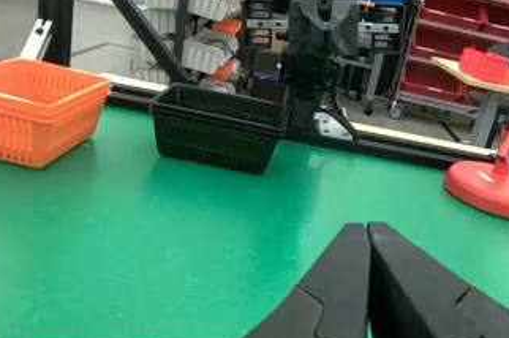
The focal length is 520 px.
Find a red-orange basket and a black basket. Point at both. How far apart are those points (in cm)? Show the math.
Red-orange basket: pixel (21, 105), depth ≈ 45.0 cm
Black basket: pixel (218, 128), depth ≈ 56.2 cm
Offset across the image ≈ 15.5 cm
Depth offset = 56.2 − 45.0 = 11.2 cm
Straight-line distance = √(offset across the image² + depth offset²) = √(15.5² + 11.2²) = 19.1 cm
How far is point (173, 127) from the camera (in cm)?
56.3
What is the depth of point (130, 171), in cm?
52.3
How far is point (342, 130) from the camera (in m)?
0.760
